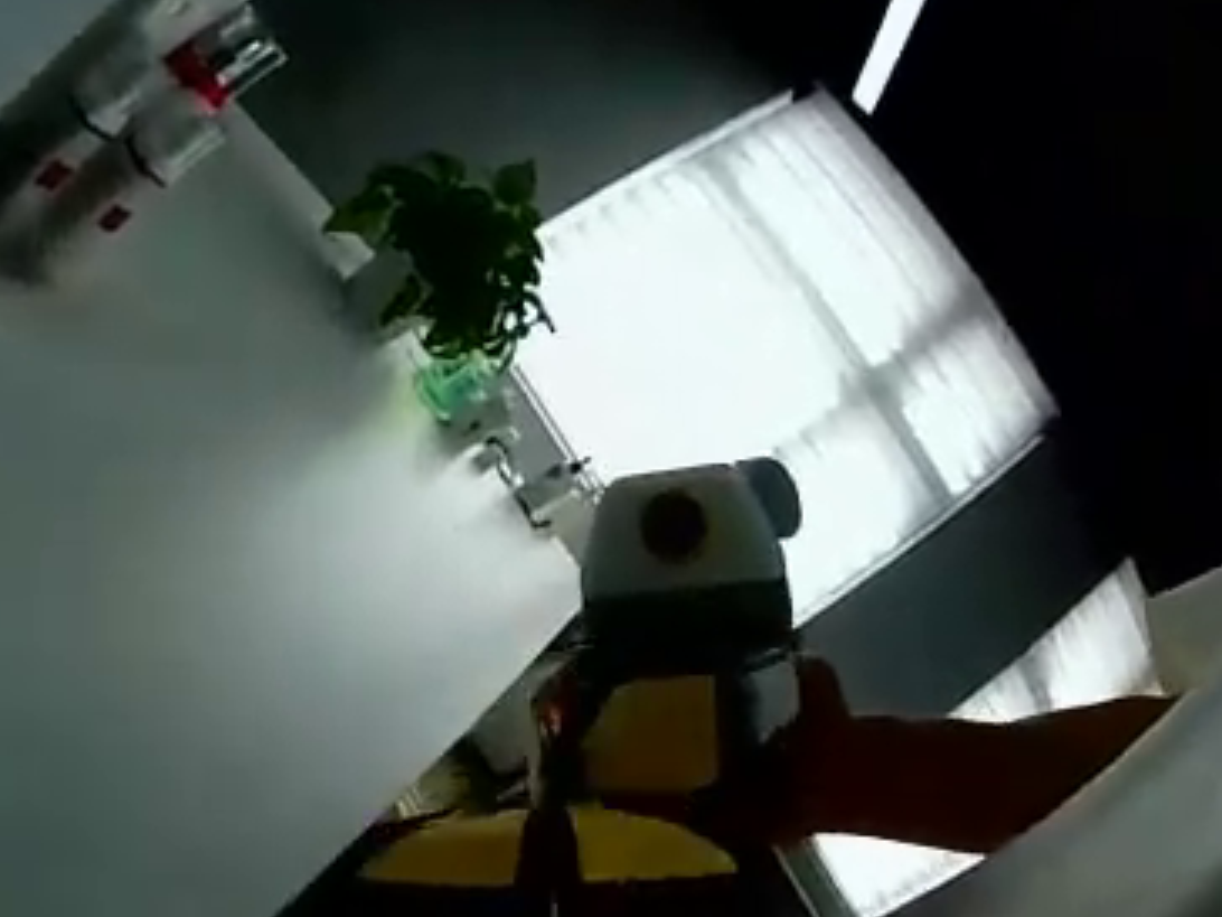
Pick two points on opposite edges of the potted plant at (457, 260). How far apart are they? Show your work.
Real span ~ 29.9 cm
Edges: (362, 265), (543, 256)
Span in pixels = sqrt((543 - 362)**2 + (265 - 256)**2) = 181 px
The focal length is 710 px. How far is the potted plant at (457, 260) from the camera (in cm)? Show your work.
Depth = focal length * real span / span in pixels = 710 * 29.9 / 181 = 117.3 cm
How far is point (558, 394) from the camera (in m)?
2.556
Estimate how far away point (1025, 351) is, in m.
2.348
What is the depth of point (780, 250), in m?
2.508
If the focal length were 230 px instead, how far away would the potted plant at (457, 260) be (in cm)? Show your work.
Depth = focal length * real span / span in pixels = 230 * 29.9 / 181 = 38.0 cm
